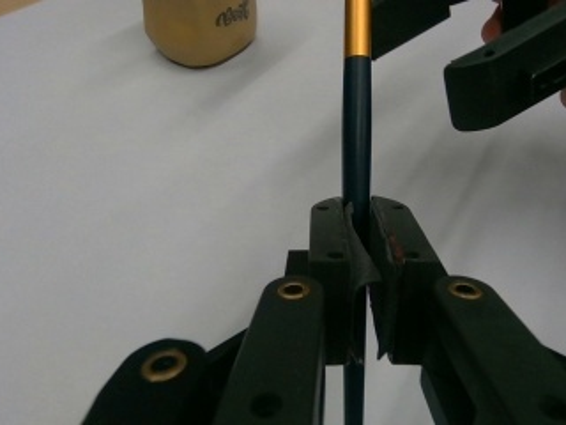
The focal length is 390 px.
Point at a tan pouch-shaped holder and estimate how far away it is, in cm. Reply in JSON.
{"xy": [200, 30], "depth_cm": 26.7}
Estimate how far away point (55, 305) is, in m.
0.173
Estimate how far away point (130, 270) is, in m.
0.186
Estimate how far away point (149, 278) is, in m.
0.184
